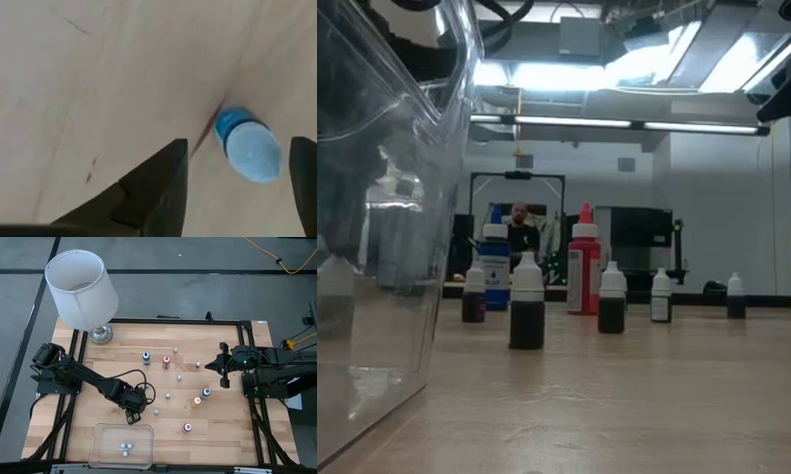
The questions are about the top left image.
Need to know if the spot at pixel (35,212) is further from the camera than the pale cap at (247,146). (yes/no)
yes

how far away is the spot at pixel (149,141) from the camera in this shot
Somewhere near 15.0 centimetres.

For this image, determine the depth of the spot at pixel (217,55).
The camera is 14.1 centimetres from the spot at pixel (217,55).

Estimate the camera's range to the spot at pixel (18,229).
Maybe 3.8 centimetres.

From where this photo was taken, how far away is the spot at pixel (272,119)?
Its depth is about 14.6 centimetres.

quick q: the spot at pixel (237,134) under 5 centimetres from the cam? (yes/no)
no

